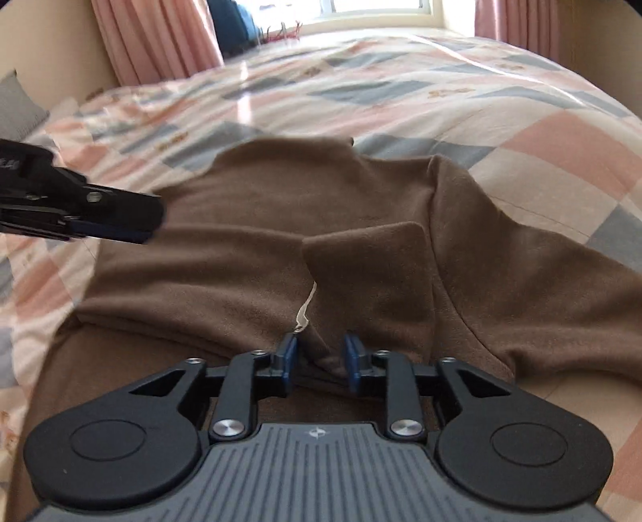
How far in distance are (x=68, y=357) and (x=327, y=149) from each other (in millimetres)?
319

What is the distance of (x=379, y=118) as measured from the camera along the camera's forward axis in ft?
1.147

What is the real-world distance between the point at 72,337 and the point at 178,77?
1641 mm

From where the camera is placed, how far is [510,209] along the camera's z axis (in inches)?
7.94

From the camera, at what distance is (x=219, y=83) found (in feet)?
2.192

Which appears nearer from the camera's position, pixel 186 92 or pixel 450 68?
pixel 450 68

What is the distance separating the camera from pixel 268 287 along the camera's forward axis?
202 mm

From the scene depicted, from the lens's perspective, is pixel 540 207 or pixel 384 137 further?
pixel 384 137

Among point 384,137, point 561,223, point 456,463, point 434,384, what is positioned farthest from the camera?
point 384,137

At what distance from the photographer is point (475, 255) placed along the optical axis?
0.582 feet

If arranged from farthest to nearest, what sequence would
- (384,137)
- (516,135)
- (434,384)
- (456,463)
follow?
(384,137) > (516,135) > (434,384) > (456,463)

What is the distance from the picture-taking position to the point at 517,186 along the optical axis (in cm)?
20.8

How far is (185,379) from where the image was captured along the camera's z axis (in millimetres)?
76

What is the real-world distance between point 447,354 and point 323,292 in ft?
0.233

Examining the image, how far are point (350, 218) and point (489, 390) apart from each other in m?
0.178

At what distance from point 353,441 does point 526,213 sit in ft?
0.746

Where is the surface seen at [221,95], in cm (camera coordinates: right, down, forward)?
(-23.0, -41.9, 59.0)

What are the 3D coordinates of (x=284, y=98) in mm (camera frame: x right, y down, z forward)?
(-62, -311, 467)

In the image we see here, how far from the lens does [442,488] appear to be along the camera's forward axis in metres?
0.040

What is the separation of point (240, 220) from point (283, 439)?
223 millimetres

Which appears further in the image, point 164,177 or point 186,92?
point 186,92

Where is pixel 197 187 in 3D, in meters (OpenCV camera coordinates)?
(-0.141, -0.100, 0.317)

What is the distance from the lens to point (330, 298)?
15.4cm
